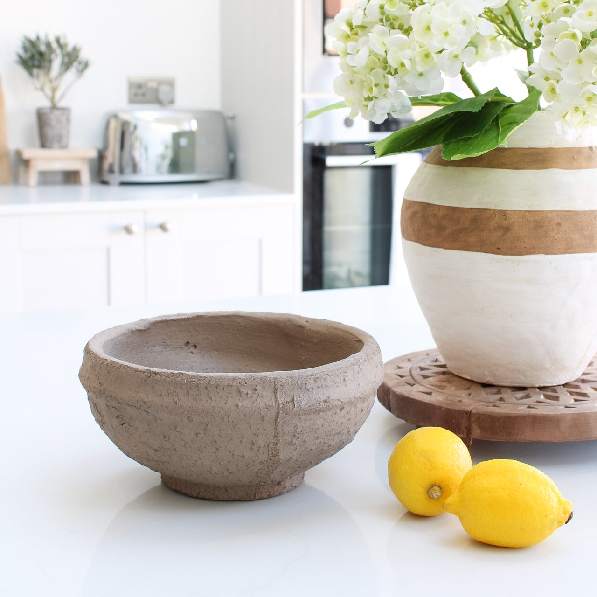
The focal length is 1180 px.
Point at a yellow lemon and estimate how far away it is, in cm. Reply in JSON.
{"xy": [508, 503], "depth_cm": 101.7}
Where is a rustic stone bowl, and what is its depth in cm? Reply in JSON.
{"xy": [232, 398], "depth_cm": 101.8}
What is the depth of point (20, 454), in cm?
115.6
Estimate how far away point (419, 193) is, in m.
1.195
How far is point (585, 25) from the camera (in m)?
1.067
